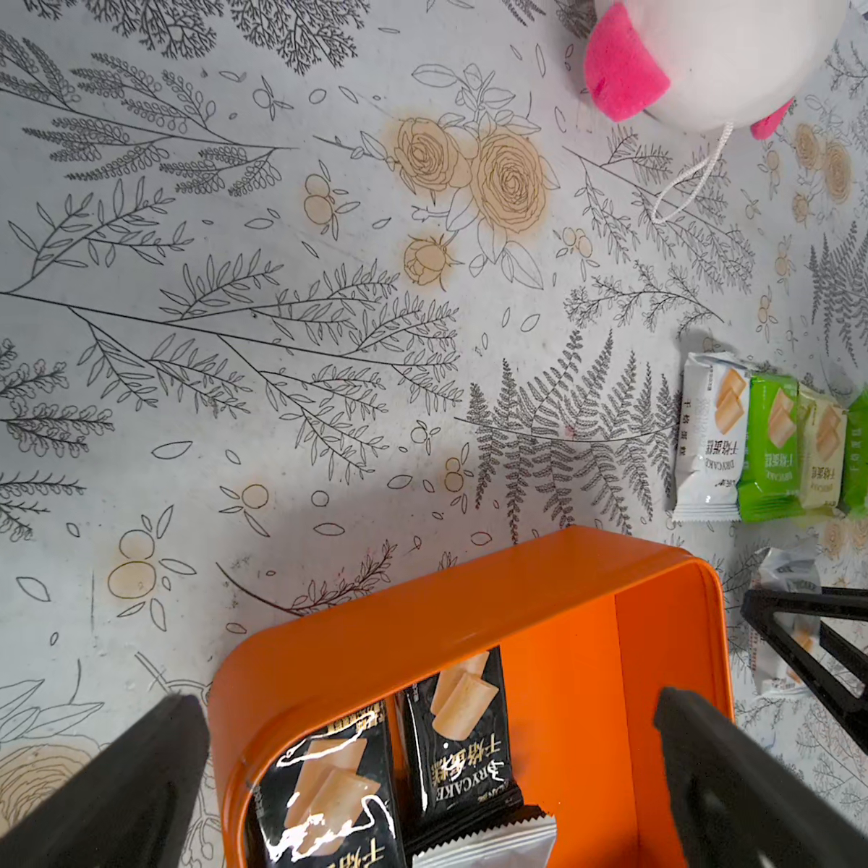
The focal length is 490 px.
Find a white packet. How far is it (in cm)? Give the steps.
Position in the image: (709, 465)
Endpoints: (705, 520), (718, 353)
Span in the image = sqrt((718 - 705)^2 + (520 - 353)^2) = 168 px
True span ≈ 8.5 cm
Depth = focal length * true span / span in the image = 490 * 8.5 / 168 = 24.8 cm
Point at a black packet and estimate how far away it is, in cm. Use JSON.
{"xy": [463, 769], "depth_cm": 18.0}
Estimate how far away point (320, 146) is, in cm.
17.5
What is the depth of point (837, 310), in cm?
34.5
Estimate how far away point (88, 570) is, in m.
0.14
